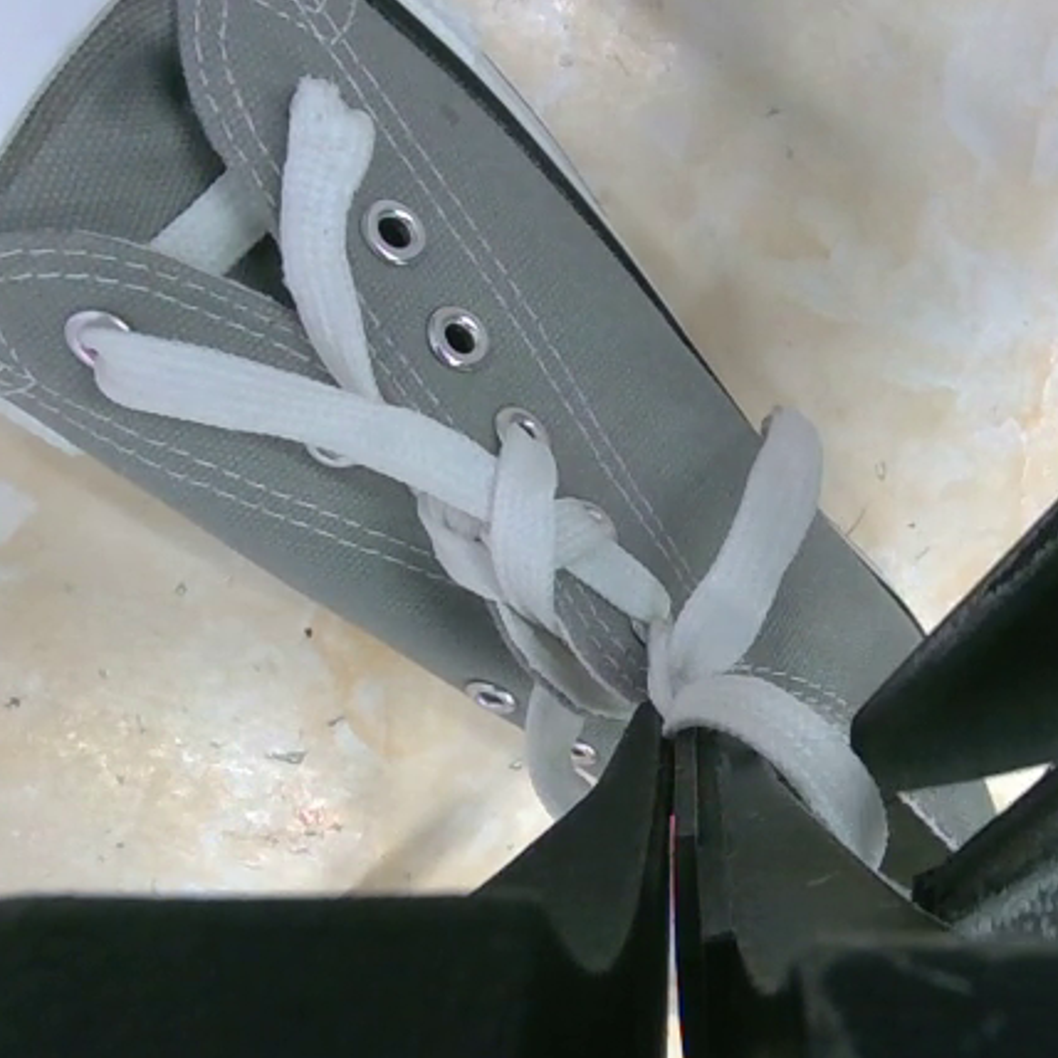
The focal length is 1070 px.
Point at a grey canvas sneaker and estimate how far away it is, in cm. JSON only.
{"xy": [263, 263], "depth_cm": 14.6}
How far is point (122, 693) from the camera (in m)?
0.200
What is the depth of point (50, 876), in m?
0.207
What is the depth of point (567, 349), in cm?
16.0
